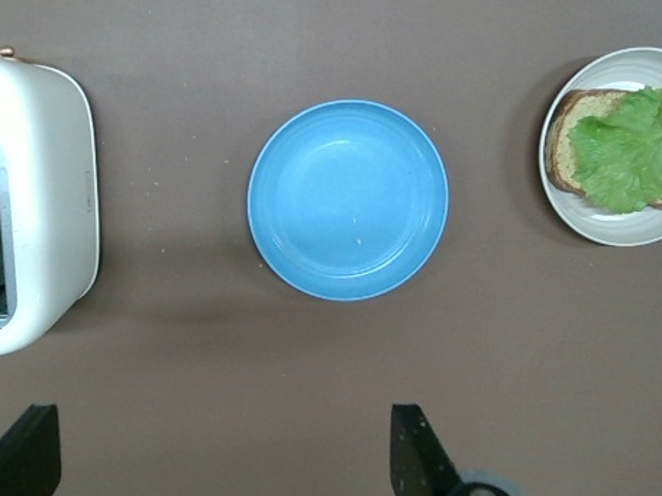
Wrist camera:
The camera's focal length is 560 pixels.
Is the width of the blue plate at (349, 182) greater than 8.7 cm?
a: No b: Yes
b
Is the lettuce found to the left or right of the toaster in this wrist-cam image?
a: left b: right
b
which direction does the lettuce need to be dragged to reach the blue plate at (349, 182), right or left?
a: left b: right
a
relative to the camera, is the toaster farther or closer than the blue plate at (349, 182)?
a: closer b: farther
a
